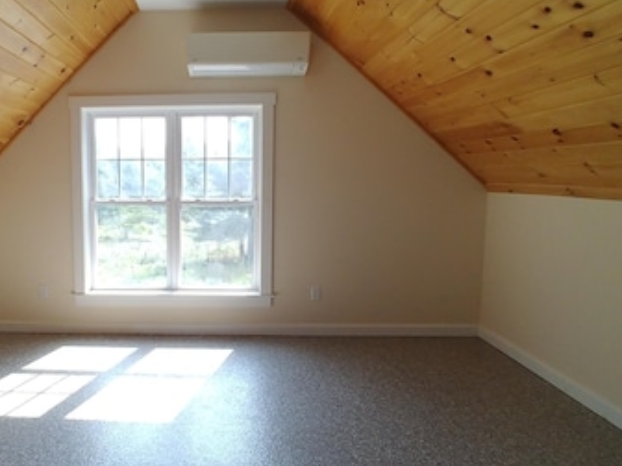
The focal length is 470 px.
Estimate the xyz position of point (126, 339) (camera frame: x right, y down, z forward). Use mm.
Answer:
(-1531, 876, 3637)

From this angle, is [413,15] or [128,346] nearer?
[413,15]

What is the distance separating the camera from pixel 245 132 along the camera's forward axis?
154 inches

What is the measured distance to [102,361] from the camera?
10.4 feet

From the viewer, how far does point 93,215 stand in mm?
3724

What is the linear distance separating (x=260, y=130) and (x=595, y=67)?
2.27 meters

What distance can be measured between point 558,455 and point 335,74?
112 inches

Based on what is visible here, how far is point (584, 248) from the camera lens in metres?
3.26

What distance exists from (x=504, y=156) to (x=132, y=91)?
2729mm

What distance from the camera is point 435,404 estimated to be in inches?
119

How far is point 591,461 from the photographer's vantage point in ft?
8.37

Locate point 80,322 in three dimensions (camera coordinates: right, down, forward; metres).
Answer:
(-1.98, 0.77, 3.69)

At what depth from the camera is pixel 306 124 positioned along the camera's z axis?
391 centimetres

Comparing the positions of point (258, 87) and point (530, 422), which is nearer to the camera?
point (530, 422)

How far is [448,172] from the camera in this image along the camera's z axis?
4.15 meters

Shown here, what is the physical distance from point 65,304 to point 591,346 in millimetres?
3659

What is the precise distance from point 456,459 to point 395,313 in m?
1.82

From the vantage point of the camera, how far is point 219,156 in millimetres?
3904

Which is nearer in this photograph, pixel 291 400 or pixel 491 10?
pixel 491 10

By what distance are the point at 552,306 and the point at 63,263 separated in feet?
11.7

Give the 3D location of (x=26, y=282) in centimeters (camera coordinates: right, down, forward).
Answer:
(-241, 41, 357)

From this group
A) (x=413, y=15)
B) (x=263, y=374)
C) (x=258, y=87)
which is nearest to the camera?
(x=413, y=15)

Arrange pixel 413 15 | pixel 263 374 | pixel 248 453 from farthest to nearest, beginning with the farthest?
pixel 263 374 > pixel 413 15 > pixel 248 453
